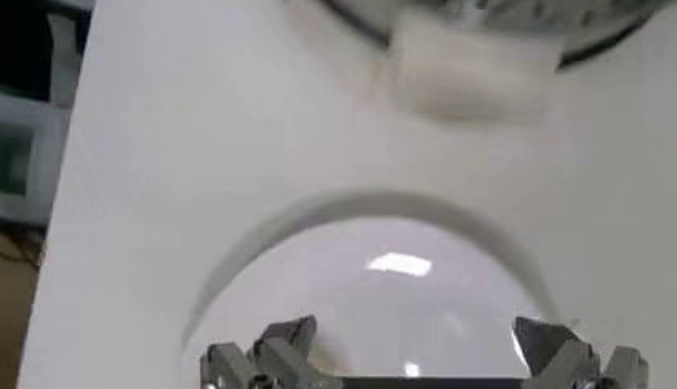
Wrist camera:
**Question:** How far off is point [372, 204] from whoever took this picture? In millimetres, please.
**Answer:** about 441 millimeters

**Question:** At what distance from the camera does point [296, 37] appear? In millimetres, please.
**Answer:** about 453 millimeters

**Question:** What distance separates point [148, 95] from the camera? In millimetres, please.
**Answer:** about 450 millimeters

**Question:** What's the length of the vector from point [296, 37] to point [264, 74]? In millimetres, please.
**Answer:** about 42 millimeters

